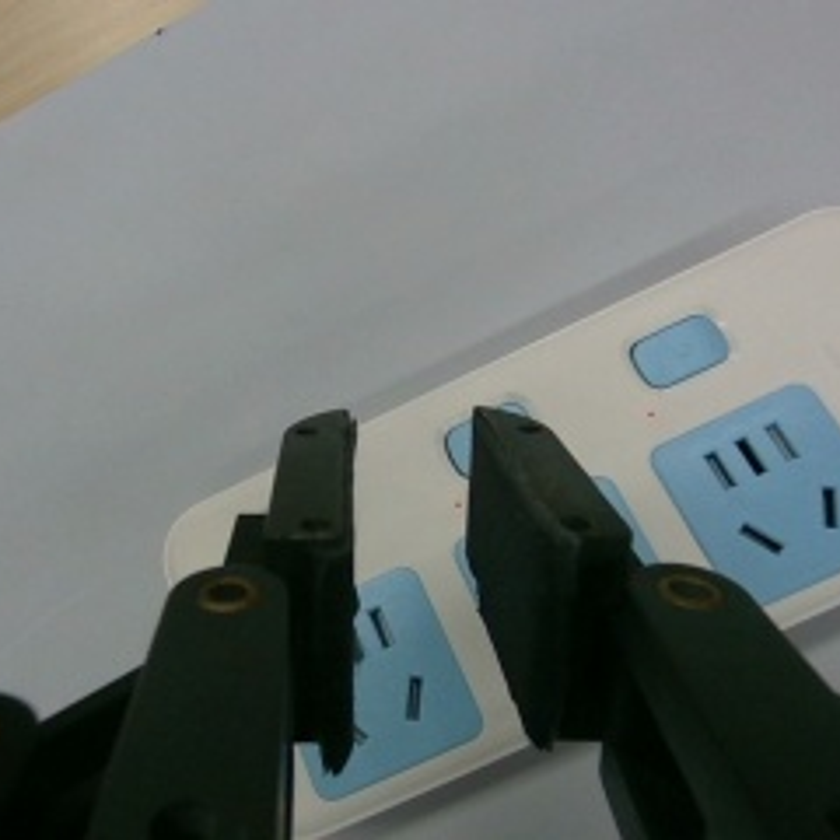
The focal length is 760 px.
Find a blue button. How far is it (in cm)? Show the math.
Position in the image: (687, 348)
Edges: (637, 371), (720, 332)
Span in the image = √((720 - 637)² + (371 - 332)²) = 92 px
Real span ≈ 1.8 cm
Depth = focal length · real span / span in the image = 760 · 1.8 / 92 = 14.9 cm
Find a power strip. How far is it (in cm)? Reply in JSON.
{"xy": [806, 428], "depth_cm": 14.4}
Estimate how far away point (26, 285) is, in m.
0.234
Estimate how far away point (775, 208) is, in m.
0.192
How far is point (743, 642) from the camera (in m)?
0.063
